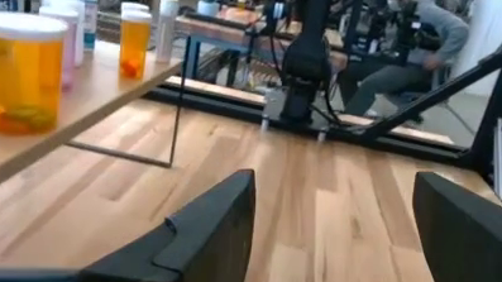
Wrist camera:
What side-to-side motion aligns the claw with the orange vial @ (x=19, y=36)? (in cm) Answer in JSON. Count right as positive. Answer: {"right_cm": -16.7}
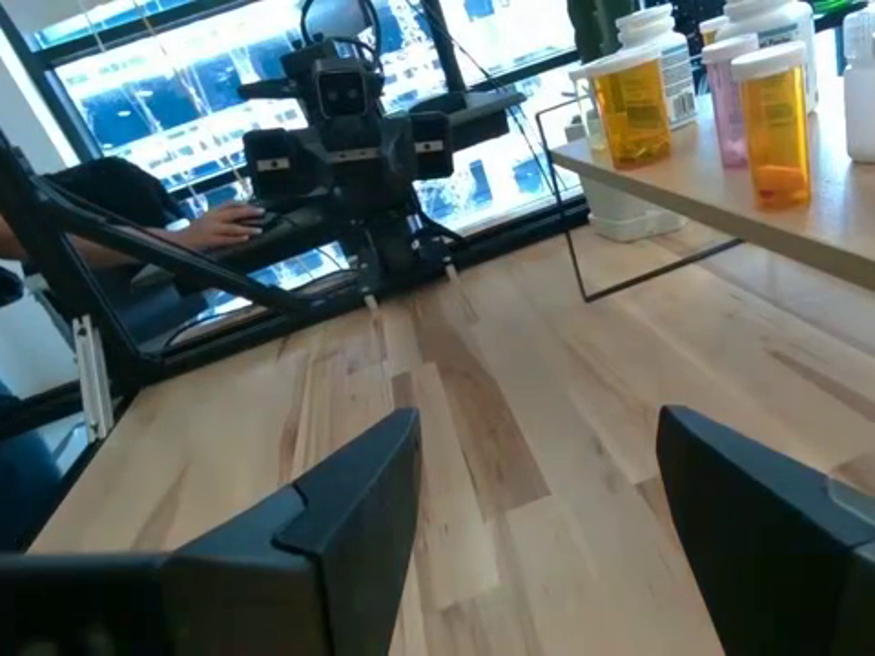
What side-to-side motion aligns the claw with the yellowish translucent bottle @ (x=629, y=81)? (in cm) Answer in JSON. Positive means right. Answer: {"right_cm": 6.9}
